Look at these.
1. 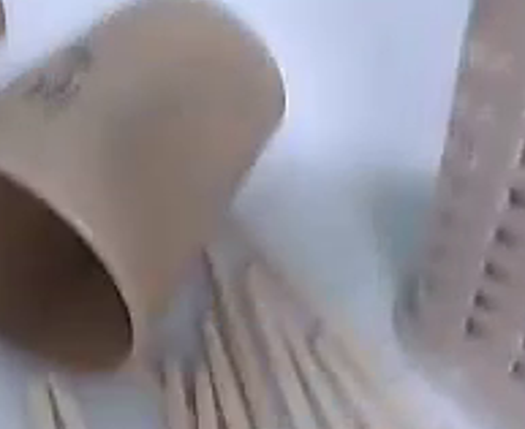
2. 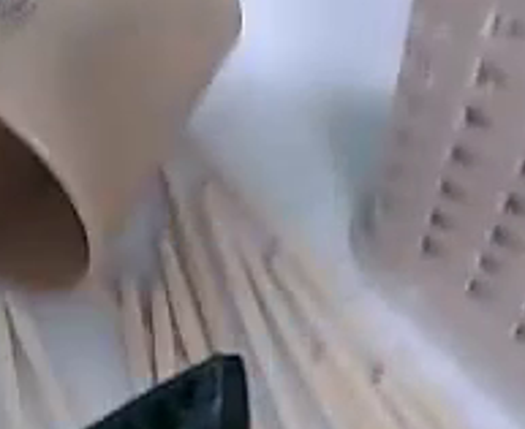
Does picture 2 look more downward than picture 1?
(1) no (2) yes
2
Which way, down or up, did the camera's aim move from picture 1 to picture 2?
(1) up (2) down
2
